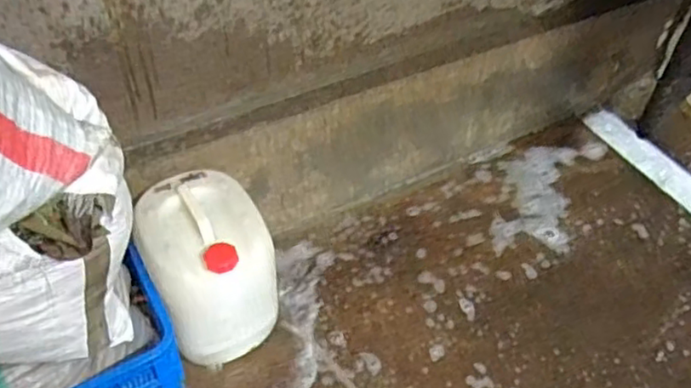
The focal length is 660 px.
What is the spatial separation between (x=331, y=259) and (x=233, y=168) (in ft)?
1.215

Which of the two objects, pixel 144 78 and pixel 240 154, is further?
pixel 240 154

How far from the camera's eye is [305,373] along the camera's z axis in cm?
153.6

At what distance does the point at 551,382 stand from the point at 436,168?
71.9cm

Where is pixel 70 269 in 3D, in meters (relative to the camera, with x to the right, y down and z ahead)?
(-0.458, 0.125, 1.102)

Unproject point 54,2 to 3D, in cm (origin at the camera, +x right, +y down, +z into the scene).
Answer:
(-51.8, -34.1, 118.0)

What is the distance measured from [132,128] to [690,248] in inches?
60.34

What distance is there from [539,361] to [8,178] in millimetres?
1252

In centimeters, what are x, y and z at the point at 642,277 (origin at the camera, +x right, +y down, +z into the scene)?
(81.5, 23.0, 181.9)

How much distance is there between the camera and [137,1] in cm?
126.4

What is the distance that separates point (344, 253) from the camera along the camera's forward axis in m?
1.802

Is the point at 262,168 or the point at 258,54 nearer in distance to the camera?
the point at 258,54

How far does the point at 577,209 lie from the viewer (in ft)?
6.314

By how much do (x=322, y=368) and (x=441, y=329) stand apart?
32.2cm

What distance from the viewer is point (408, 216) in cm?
189.3

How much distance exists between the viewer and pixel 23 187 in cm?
91.6

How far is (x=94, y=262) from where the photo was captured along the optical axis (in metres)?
1.144

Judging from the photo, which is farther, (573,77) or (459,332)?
(573,77)

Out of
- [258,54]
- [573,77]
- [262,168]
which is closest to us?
[258,54]

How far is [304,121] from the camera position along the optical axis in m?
1.618

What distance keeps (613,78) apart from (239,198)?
1.400m

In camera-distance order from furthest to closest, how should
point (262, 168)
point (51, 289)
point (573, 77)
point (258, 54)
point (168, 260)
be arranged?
point (573, 77)
point (262, 168)
point (258, 54)
point (168, 260)
point (51, 289)

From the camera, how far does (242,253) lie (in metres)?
1.341
